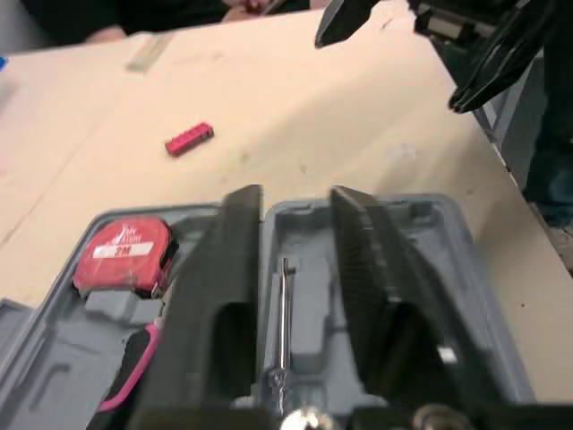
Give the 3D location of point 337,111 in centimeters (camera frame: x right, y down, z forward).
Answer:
(4.9, -10.0, 34.0)

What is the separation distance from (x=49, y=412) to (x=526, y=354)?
0.23 meters

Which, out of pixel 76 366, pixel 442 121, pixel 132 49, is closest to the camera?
pixel 76 366

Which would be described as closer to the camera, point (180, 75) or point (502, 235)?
point (502, 235)

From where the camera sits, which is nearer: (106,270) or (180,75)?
(106,270)

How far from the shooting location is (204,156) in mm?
324

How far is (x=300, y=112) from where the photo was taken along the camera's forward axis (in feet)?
1.15

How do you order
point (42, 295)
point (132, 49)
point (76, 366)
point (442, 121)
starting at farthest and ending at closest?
point (132, 49)
point (442, 121)
point (42, 295)
point (76, 366)

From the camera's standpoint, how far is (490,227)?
0.716ft

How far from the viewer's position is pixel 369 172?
0.27 m

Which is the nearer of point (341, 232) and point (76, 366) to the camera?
point (341, 232)

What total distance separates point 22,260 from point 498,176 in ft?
1.19

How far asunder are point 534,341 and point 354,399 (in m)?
0.09

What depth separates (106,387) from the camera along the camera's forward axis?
0.580ft

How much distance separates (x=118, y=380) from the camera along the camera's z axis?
16.7 centimetres

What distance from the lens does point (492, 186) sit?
0.24m

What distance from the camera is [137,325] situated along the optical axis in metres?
0.20

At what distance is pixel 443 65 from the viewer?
0.37 m

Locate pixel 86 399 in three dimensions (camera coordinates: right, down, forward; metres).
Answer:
(-0.101, 0.093, 0.174)

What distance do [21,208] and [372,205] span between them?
0.36 meters

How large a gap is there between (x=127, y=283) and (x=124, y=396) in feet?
0.22

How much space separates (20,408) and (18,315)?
0.05 metres

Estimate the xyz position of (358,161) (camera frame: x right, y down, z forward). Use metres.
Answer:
(0.058, -0.043, 0.283)
